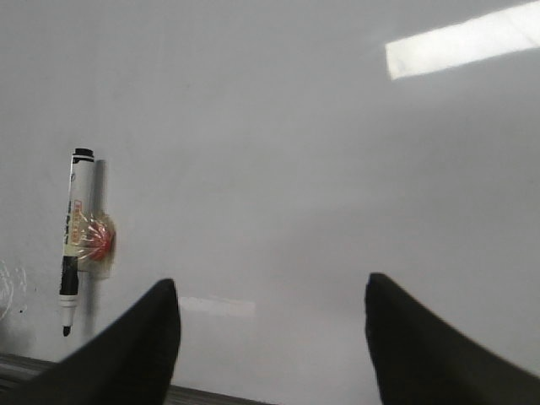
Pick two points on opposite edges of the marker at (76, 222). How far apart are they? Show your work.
Physical size ≈ 15.1 cm
Opposite edges: (66, 335), (84, 149)
Size in the image = √((84 − 66)² + (335 − 149)²) = 187 px
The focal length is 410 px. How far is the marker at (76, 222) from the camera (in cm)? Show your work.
Distance = focal length × physical size ÷ size in the image = 410 × 15.1 ÷ 187 = 33.1 cm
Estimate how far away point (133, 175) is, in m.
0.326
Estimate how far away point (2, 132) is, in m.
0.407
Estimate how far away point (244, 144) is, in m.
0.281
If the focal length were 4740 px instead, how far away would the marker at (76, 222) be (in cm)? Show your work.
Distance = focal length × physical size ÷ size in the image = 4740 × 15.1 ÷ 187 = 382.7 cm
